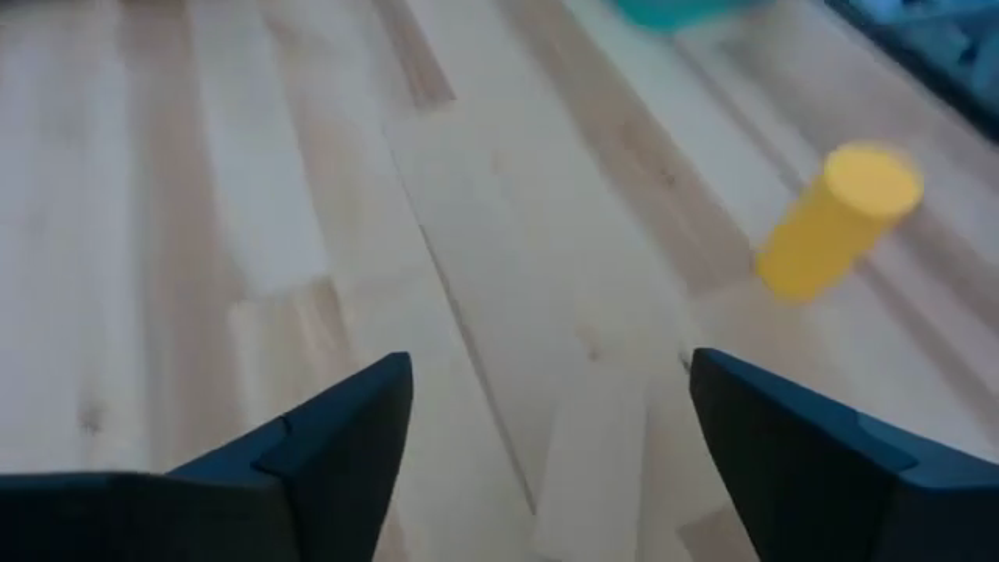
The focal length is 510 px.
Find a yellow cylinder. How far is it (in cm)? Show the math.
Pixel: (835, 220)
Opposite edges: (805, 189), (866, 251)
Size in the image = √((866 − 805)² + (251 − 189)²) = 87 px
Physical size ≈ 2.9 cm
Depth = focal length × physical size / size in the image = 510 × 2.9 / 87 = 17.0 cm
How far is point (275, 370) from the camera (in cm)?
20.3
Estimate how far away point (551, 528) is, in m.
0.171
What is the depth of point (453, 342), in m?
0.206
